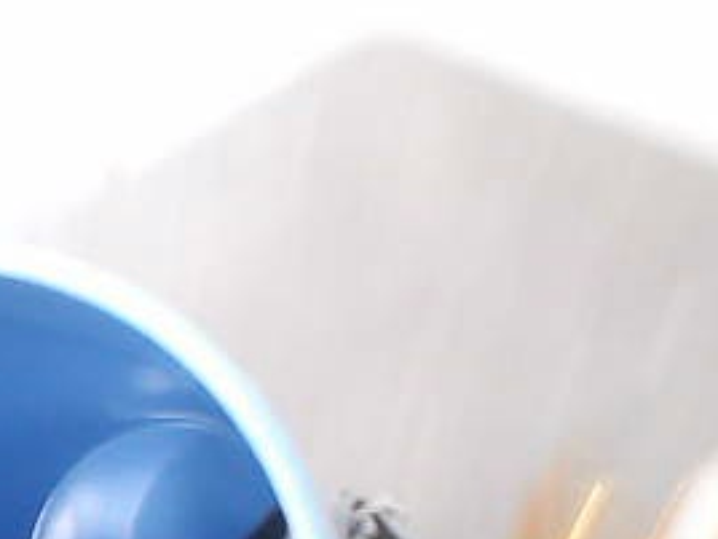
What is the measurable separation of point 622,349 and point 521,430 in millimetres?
80

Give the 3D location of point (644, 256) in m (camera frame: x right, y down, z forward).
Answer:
(0.170, -0.008, 0.722)

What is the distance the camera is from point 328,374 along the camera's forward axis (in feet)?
2.245

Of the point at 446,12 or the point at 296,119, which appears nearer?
the point at 296,119

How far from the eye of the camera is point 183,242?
2.580 feet

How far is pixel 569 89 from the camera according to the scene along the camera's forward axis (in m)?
0.856

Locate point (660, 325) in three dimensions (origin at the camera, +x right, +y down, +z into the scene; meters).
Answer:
(0.169, 0.032, 0.680)

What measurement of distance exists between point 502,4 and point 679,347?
386mm

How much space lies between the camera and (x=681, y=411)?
633mm

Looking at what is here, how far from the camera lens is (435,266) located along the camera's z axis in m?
0.740

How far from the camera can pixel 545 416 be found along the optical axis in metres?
0.641

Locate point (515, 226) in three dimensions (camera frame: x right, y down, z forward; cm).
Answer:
(9.8, -2.7, 75.8)

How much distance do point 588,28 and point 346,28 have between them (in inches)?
7.43

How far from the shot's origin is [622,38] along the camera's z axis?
890mm

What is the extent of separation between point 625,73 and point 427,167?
165 mm

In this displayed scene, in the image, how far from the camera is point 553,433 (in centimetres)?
63.3

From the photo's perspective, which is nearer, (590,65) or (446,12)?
(590,65)

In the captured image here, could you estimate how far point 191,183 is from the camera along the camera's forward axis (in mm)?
833

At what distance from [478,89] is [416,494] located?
0.356 m

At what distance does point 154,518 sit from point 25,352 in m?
0.043
